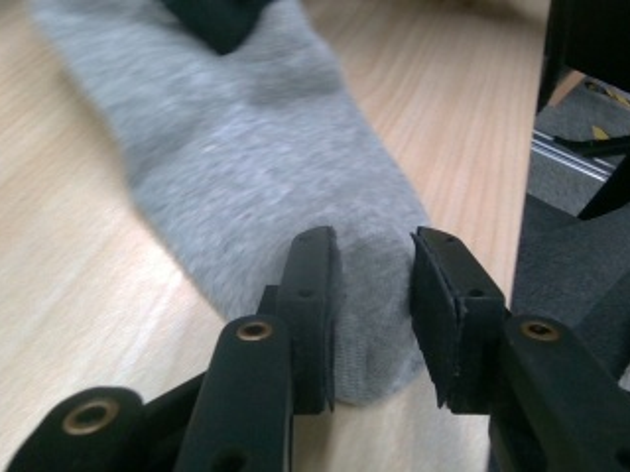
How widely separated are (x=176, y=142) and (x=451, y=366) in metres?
0.079

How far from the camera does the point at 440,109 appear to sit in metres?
0.160

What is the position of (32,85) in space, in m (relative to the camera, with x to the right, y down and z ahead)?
(-0.081, -0.043, 0.125)

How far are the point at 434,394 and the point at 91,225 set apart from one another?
0.305 ft

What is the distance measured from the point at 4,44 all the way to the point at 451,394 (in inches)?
6.05

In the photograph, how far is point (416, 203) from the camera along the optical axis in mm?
117

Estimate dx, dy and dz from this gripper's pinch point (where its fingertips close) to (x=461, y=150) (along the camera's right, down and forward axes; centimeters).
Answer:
(3.8, -3.8, 3.9)

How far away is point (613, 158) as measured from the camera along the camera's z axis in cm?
121.4

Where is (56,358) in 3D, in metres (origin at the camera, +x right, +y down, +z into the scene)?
(-0.055, 0.026, 0.093)

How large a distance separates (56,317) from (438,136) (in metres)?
0.128

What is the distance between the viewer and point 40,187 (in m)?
0.110

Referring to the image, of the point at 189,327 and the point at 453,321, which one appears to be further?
the point at 189,327

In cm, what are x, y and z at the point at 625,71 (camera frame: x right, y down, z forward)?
(85.3, -45.3, 112.9)

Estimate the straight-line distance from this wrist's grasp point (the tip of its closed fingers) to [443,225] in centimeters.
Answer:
3.5

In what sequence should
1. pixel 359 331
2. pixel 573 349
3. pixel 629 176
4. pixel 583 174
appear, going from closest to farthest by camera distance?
pixel 573 349
pixel 359 331
pixel 629 176
pixel 583 174

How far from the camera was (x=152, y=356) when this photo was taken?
3.82 inches

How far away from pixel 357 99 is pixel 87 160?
0.088 metres

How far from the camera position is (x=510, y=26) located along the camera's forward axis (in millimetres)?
201

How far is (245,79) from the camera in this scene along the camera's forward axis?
11.7cm

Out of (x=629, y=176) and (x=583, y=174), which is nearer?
(x=629, y=176)

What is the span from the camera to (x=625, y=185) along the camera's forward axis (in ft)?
1.113

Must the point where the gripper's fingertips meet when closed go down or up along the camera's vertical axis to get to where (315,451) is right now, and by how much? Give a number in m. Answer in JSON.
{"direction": "down", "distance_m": 0.041}

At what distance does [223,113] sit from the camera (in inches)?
4.44

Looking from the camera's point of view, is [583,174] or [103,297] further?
[583,174]

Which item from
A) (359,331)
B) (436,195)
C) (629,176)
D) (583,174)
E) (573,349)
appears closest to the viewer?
(573,349)

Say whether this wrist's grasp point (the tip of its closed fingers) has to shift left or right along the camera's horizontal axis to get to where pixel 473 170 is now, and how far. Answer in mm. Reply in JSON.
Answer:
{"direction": "right", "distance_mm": 41}
